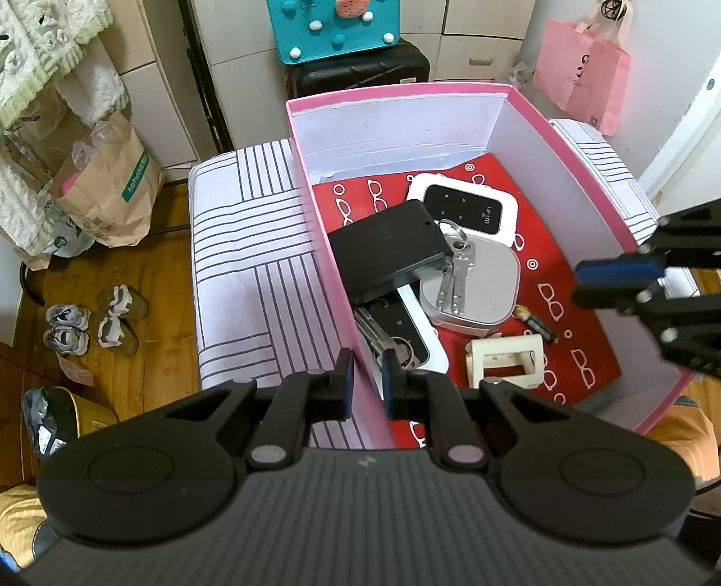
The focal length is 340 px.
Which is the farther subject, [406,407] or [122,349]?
[122,349]

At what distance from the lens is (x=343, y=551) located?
0.115 ft

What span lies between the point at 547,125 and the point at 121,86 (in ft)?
3.751

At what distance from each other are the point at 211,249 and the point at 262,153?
0.128 m

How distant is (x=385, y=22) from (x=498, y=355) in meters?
0.797

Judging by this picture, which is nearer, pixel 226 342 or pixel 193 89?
pixel 226 342

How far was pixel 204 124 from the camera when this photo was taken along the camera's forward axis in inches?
44.64

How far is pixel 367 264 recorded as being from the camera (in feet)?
0.792

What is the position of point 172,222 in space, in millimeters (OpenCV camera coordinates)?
(-738, -214, 1131)

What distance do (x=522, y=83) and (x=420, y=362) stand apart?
3.962ft

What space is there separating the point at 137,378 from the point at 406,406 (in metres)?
1.109

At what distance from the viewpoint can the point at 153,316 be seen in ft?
3.180

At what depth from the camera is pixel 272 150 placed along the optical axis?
34.6 cm

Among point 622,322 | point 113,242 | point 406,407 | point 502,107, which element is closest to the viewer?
point 406,407

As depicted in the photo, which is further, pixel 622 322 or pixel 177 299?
pixel 177 299

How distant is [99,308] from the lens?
0.923 m

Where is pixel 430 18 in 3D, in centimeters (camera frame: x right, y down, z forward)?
(20.2, -80.3, 79.3)

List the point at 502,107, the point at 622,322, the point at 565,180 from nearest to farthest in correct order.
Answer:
the point at 622,322 → the point at 565,180 → the point at 502,107

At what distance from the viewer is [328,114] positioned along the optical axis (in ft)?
0.796

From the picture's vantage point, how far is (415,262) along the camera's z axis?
234 mm

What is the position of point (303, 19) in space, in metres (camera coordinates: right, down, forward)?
(-0.136, -0.573, 0.572)

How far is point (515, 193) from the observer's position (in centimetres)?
29.8

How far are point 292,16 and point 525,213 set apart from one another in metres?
0.654
